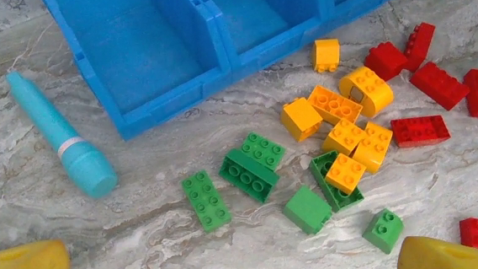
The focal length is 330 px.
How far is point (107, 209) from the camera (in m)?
0.384
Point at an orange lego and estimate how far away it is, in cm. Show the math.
Position in the image: (332, 106)
Edge pixels: (309, 96), (356, 119)
Size in the image = sqrt((356 - 309)^2 + (119 - 96)^2) = 52 px
Real size: about 6.5 cm
Distance from the camera = focal length * real size / size in the image = 330 * 6.5 / 52 = 41.2 cm
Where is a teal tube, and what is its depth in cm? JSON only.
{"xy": [85, 164], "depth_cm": 36.2}
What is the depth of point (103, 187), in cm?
36.8
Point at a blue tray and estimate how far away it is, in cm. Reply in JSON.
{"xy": [167, 16], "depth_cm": 48.9}
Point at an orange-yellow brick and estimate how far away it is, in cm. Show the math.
Position in the image: (371, 151)
Edge pixels: (360, 142), (385, 153)
Size in the image = sqrt((385 - 360)^2 + (153 - 142)^2) = 27 px
Real size: about 3.1 cm
Distance from the camera = focal length * real size / size in the image = 330 * 3.1 / 27 = 37.9 cm
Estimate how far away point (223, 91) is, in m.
0.454
